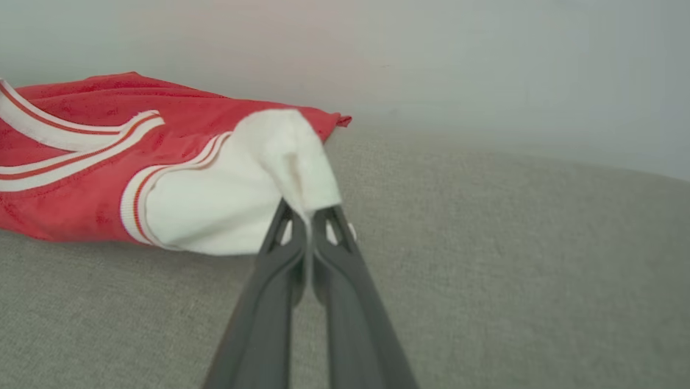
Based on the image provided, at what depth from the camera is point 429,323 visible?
206 millimetres

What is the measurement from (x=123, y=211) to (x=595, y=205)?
0.312m

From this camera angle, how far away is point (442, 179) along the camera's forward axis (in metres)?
0.285

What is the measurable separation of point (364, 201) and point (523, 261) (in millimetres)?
107

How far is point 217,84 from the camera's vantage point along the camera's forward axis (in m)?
0.490

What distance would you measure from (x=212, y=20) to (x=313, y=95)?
0.521 ft

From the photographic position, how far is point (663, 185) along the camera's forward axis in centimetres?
30.4

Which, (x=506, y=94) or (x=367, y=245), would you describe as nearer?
(x=367, y=245)

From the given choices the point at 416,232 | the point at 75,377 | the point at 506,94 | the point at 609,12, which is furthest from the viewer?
the point at 506,94

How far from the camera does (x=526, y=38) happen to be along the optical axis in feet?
1.306

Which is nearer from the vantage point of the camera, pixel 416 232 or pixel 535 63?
pixel 416 232

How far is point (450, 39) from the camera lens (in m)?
0.408

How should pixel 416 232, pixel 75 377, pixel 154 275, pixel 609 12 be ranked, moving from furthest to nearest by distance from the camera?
1. pixel 609 12
2. pixel 416 232
3. pixel 154 275
4. pixel 75 377

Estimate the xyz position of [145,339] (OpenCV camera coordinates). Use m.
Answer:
(-0.107, 0.078, 0.184)

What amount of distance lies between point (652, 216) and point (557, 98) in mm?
213

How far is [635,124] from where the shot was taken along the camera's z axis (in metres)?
0.455

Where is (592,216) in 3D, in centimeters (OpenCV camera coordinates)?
(17.5, 1.6, 27.1)

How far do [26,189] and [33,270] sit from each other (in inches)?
2.12

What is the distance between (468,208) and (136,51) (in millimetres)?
481

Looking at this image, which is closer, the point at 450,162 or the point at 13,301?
the point at 13,301

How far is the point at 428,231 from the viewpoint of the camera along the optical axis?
0.812 feet

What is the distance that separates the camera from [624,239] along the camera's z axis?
0.854 ft

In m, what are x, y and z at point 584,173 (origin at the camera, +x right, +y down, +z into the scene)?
(0.192, -0.017, 0.305)
